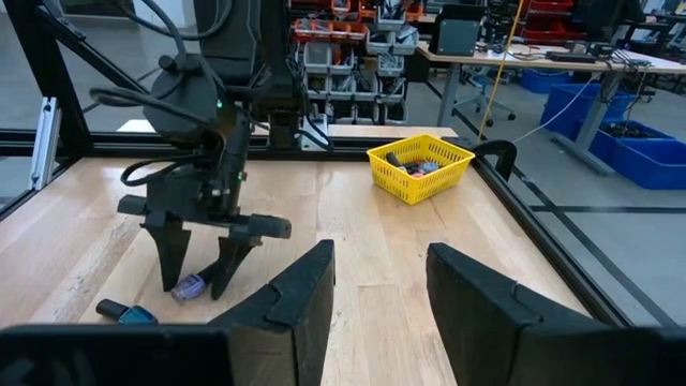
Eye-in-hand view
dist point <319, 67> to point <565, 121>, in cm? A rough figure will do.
About 230 centimetres
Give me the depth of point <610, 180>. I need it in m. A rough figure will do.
About 2.50 metres
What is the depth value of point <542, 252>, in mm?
About 457 millimetres
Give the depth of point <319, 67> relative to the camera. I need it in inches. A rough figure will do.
About 87 inches
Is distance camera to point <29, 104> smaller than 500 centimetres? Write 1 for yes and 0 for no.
1
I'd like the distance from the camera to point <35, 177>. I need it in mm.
About 519 millimetres
